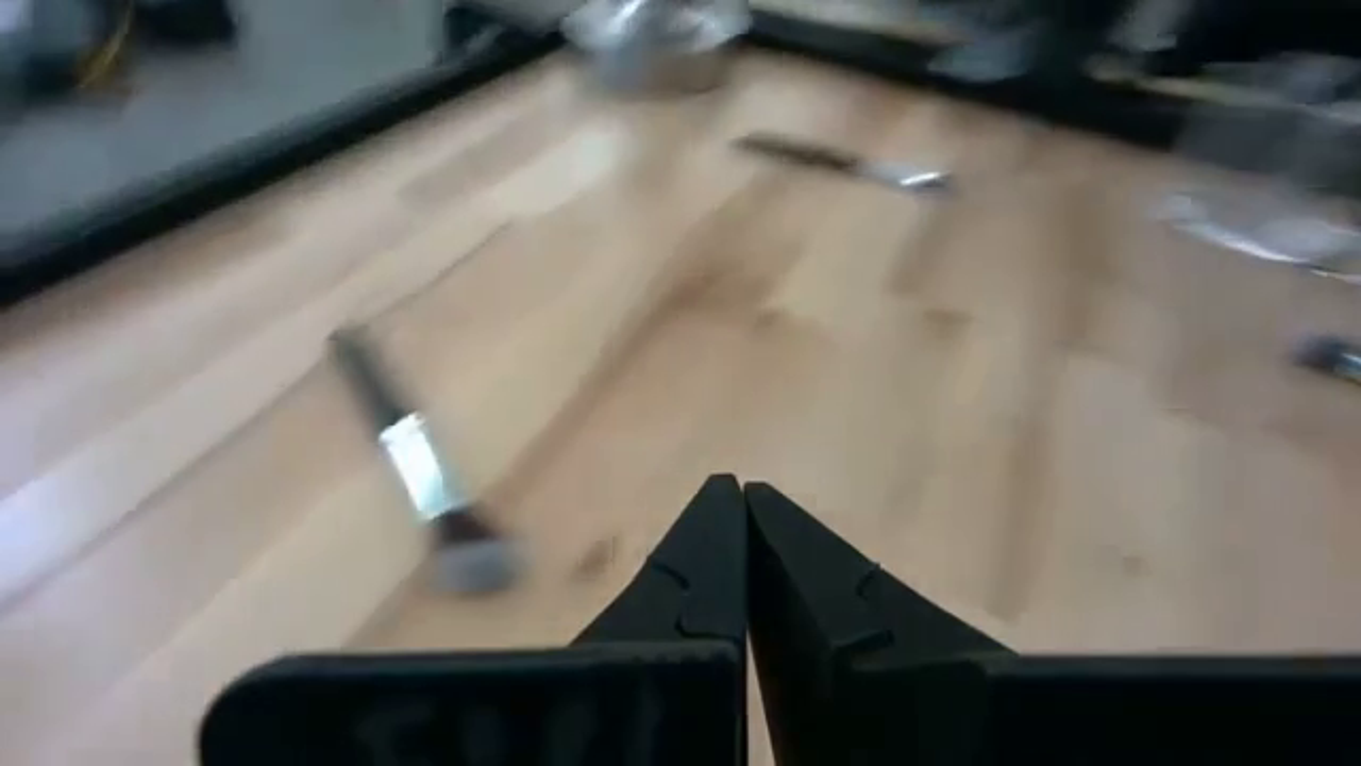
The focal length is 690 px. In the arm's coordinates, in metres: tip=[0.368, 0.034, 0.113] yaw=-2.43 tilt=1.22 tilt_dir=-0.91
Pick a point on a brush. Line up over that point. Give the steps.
Brush: pixel (415, 469)
Spot straight below the gripper: below the picture
Error right in the picture ≈ -0.094 m
Error up in the picture ≈ 0.098 m
Picture right, in the arm's axes = (cos(yaw), sin(yaw)) = (cos(-2.43), sin(-2.43)) = (-0.757, -0.653)
Picture up, in the arm's axes = (-sin(yaw), cos(yaw)) = (0.653, -0.757)
Move = error right × picture right + error up × picture up = -0.094 × (-0.757, -0.653) + 0.098 × (0.653, -0.757) = (0.135, -0.013) m
Target = tip + move = (0.368, 0.034) + (0.135, -0.013) = (0.503, 0.021) m
Distance to move = √(0.135² + (-0.013)²) = 0.136 m
Lined up before the move (within 0.02 m)? 0.136 ≥ 0.02, so no
